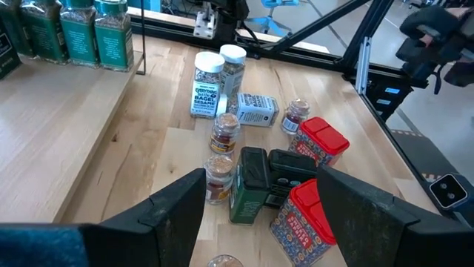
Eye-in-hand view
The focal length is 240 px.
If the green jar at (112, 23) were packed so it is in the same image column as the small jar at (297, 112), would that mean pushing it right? yes
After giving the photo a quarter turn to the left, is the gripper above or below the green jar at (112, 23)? above
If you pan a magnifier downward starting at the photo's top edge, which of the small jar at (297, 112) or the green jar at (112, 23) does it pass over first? the green jar
